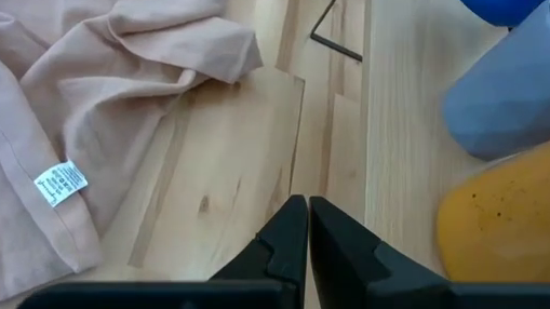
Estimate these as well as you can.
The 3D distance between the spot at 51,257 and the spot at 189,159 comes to 139mm.
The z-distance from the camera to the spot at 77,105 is 297mm.
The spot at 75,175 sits 267mm from the camera.
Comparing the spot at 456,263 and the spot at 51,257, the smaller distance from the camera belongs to the spot at 456,263.
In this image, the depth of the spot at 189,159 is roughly 344mm.
